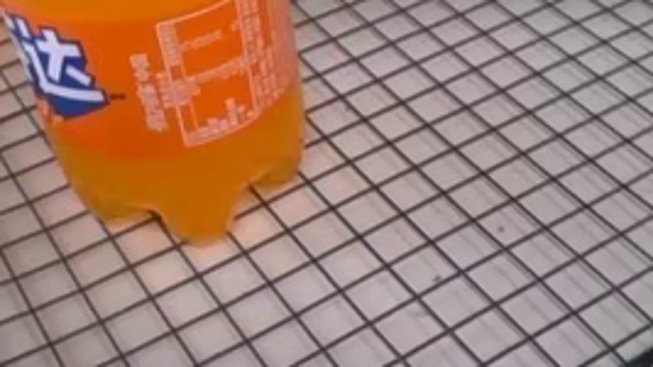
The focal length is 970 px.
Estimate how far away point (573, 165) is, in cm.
24.9
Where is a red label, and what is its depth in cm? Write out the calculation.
Location: (128, 89)
Edge pixels: (35, 87), (293, 40)
Size in pixels = sqrt((293 - 35)^2 + (87 - 40)^2) = 262 px
Physical size: about 5.7 cm
Distance = focal length * physical size / size in pixels = 970 * 5.7 / 262 = 21.1 cm
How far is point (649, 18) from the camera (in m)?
0.29
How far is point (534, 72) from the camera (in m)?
0.27
